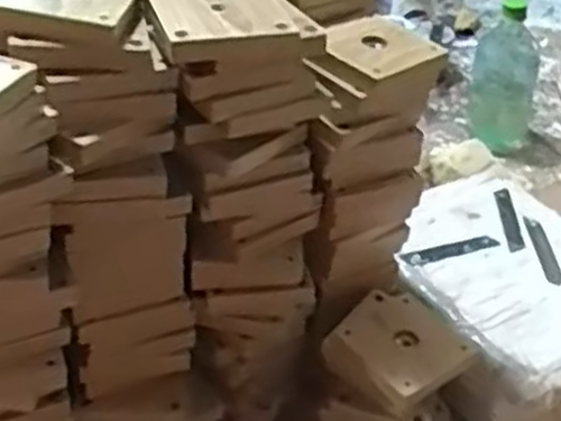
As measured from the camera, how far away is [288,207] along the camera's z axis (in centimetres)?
63.7

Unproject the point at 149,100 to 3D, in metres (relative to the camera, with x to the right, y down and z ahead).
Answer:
(-0.081, -0.068, 0.539)

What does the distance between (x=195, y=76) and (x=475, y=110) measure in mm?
630

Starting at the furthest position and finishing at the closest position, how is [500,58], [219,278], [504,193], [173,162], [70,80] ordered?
[500,58], [504,193], [219,278], [173,162], [70,80]

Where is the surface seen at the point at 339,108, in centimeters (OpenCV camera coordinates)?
(4.2, -7.3, 61.1)

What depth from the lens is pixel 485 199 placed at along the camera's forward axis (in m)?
0.872

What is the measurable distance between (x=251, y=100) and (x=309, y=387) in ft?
1.034

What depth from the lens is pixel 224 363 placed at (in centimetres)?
69.2

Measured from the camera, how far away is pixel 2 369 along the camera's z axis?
1.817 ft

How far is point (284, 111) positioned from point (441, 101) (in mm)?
691

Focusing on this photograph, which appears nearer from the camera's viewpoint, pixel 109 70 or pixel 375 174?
pixel 109 70

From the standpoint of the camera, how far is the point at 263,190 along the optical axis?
0.614 metres

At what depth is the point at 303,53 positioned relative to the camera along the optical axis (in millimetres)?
565

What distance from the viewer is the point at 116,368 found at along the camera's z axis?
2.108 ft

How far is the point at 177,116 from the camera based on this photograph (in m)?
0.556

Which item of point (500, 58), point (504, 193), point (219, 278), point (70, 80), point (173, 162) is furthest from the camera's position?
point (500, 58)

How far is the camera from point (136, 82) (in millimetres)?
528

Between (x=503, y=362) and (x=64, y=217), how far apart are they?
0.378 m

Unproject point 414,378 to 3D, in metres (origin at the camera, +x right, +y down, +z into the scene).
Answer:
(0.102, 0.127, 0.659)

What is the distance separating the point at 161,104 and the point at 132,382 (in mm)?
226

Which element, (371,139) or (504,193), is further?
(504,193)

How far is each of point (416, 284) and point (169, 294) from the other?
0.811 feet

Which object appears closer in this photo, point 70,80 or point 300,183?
point 70,80
